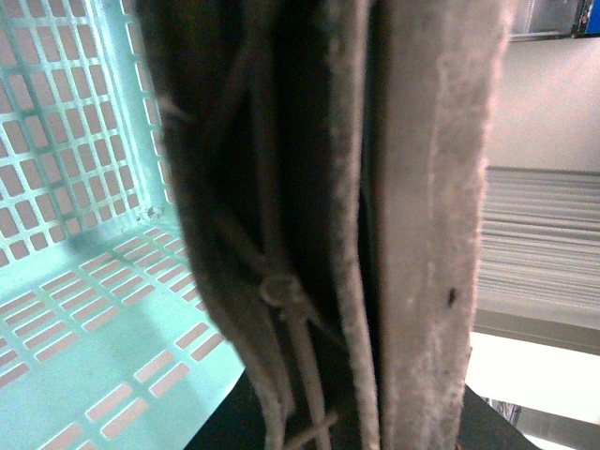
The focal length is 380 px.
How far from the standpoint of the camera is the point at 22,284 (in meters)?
0.280

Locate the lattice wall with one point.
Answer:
[75, 188]

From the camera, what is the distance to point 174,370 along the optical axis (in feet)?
0.739

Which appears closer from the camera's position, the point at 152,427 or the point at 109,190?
the point at 152,427

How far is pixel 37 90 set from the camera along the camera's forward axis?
26.2 cm

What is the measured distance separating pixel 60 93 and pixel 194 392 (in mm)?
234

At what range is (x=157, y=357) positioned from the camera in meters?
0.233

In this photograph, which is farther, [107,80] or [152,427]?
[107,80]

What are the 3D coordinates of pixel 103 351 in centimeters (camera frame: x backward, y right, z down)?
(-23.6, -12.5, 7.7)

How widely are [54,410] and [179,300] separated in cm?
9.6

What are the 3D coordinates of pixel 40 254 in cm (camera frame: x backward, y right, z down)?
(-28.9, -20.2, 1.9)

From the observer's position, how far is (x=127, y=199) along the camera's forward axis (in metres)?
0.338

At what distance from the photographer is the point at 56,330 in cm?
24.9

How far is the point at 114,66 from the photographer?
0.296 m

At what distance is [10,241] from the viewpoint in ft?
0.888

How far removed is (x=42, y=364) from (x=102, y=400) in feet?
0.169

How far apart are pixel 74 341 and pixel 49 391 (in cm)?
3.5
